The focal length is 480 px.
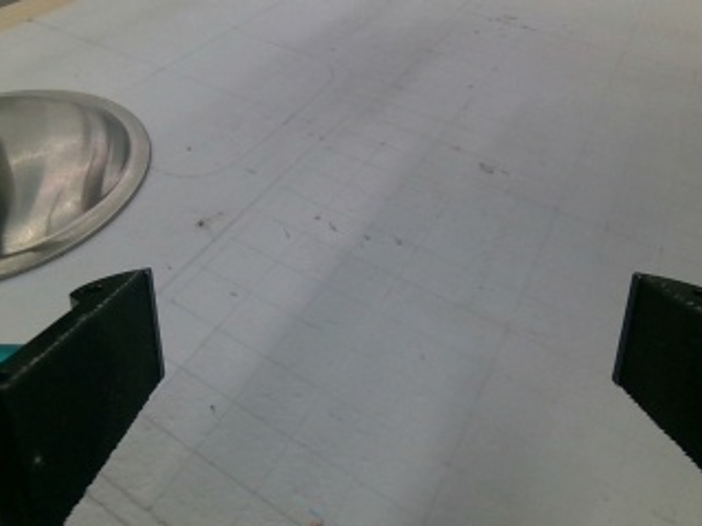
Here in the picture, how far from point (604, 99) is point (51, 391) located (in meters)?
0.344

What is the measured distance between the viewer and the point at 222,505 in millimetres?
137

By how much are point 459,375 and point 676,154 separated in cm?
20.6

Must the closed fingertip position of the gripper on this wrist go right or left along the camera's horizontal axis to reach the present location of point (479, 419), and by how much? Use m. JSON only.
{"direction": "right", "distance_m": 0.036}

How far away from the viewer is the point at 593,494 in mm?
146

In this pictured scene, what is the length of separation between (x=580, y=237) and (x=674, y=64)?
0.221m

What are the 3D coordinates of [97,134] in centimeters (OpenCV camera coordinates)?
(-13.5, -6.8, 24.7)

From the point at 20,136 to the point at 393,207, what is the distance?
0.636 feet

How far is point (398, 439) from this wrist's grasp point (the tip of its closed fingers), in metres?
0.066

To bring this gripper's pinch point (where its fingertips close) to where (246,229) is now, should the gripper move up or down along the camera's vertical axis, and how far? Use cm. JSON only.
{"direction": "up", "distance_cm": 2.2}

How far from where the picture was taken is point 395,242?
0.216 meters

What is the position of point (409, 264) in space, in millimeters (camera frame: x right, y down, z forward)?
(25, 0, 207)

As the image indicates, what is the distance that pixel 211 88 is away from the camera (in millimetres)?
302

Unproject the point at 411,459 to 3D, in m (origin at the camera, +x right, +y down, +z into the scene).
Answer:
(0.019, 0.062, 0.150)

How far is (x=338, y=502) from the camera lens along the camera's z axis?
14.0 centimetres

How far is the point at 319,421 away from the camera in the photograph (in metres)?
0.157

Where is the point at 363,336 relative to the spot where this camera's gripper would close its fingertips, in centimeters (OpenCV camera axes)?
(-0.3, 2.1, 6.8)

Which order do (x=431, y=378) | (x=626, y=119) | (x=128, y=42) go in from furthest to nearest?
(x=128, y=42)
(x=626, y=119)
(x=431, y=378)

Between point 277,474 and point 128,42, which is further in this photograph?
point 128,42

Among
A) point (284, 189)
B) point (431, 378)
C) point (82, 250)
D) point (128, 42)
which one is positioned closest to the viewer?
point (431, 378)

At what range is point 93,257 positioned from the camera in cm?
19.8

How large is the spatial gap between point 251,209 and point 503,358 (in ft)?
0.424

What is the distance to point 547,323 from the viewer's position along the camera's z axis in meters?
0.190

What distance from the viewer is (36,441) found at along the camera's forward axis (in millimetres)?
61

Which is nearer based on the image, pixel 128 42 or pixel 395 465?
pixel 395 465

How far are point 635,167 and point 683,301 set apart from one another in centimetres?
23.8

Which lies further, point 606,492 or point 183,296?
point 183,296
